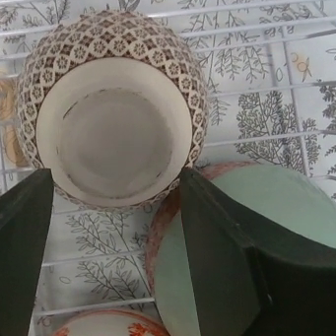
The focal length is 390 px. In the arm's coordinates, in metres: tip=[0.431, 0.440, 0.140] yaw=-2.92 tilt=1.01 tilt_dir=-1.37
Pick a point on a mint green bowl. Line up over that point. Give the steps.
Mint green bowl: pixel (286, 200)
Spot straight below the gripper: (114, 177)
Gap right in the image ≈ 0.086 m
Gap up in the image ≈ -0.011 m
Image right, in the arm's axes = (cos(yaw), sin(yaw)) = (cos(-2.92), sin(-2.92)) = (-0.976, -0.220)
Image up, in the arm's axes = (-sin(yaw), cos(yaw)) = (0.220, -0.976)
Move = gap right × image right + gap up × image up = 0.086 × (-0.976, -0.220) + (-0.011) × (0.220, -0.976) = (-0.086, -0.008) m
Goal = tip + move = (0.431, 0.440) + (-0.086, -0.008) = (0.345, 0.432) m
Length of the move = √((-0.086)² + (-0.008)²) = 0.086 m
Already lined up (within 0.02 m)? 0.086 ≥ 0.02, so no
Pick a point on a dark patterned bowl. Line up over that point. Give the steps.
Dark patterned bowl: pixel (113, 54)
Spot straight below the gripper: (114, 177)
Gap right in the image ≈ -0.001 m
Gap up in the image ≈ 0.056 m
Image right, in the arm's axes = (cos(yaw), sin(yaw)) = (cos(-2.92), sin(-2.92)) = (-0.976, -0.220)
Image up, in the arm's axes = (-sin(yaw), cos(yaw)) = (0.220, -0.976)
Move = gap right × image right + gap up × image up = -0.001 × (-0.976, -0.220) + 0.056 × (0.220, -0.976) = (0.013, -0.054) m
Goal = tip + move = (0.431, 0.440) + (0.013, -0.054) = (0.444, 0.386) m
Length of the move = √(0.013² + (-0.054)²) = 0.056 m
Already lined up (within 0.02 m)? 0.056 ≥ 0.02, so no
